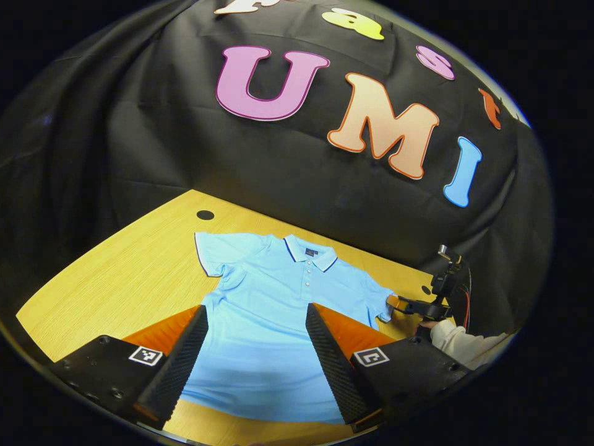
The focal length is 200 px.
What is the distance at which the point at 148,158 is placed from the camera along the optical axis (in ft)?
1.72

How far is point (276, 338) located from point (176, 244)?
11.81 inches

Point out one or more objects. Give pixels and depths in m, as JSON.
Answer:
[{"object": "wooden table", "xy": [124, 272], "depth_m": 0.243}, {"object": "light blue polo shirt", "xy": [266, 297], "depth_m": 0.338}]

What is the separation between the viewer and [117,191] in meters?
0.55

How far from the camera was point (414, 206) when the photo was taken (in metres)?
0.55

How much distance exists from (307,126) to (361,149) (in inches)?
6.35

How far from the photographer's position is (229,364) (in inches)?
7.68

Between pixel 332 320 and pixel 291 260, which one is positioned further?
pixel 291 260

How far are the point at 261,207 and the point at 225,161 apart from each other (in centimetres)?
20.1

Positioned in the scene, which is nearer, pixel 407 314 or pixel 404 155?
pixel 407 314

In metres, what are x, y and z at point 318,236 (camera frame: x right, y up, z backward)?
(0.070, -0.049, -0.621)

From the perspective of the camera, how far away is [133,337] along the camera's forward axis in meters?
0.06

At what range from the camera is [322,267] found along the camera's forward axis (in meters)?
0.47

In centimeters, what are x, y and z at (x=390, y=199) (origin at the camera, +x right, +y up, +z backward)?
(28.5, 8.1, -55.1)

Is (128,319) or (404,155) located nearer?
(128,319)

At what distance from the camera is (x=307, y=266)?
45.9cm

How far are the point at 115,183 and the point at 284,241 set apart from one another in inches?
28.84

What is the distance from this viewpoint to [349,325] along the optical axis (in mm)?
114
